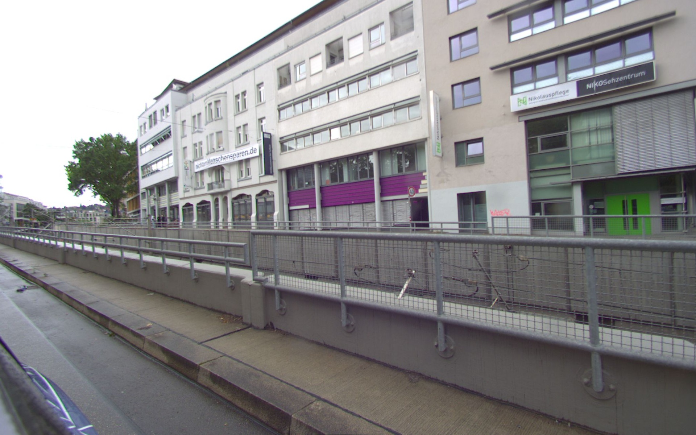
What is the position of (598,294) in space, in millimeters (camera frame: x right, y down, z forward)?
(6150, 1821, 8692)

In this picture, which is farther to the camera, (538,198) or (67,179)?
(67,179)

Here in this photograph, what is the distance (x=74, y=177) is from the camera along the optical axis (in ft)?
226

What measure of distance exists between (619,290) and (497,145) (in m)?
14.6

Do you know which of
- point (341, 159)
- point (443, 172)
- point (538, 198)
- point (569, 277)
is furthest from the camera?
point (341, 159)

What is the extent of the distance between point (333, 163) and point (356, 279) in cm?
1988

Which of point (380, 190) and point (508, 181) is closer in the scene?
point (508, 181)

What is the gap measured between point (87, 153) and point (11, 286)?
73981 millimetres

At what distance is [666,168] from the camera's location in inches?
677

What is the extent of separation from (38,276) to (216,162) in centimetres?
3289

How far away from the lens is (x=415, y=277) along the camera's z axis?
11968mm

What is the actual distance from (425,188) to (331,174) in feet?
48.3

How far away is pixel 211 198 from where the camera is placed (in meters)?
42.3

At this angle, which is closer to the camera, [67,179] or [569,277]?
[569,277]

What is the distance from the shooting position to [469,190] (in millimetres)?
22607

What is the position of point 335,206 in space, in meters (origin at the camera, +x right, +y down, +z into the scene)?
(-0.63, -0.78, 31.10)

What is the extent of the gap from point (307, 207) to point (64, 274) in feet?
80.4

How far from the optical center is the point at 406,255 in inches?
480

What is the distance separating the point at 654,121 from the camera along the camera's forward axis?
17225mm

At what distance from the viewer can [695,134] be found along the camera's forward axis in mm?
16233

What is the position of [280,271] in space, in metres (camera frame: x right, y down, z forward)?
(-2.88, 2.50, 16.83)

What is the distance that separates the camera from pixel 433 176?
24.1 m

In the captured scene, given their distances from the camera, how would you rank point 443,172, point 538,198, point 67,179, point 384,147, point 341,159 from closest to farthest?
point 538,198
point 443,172
point 384,147
point 341,159
point 67,179
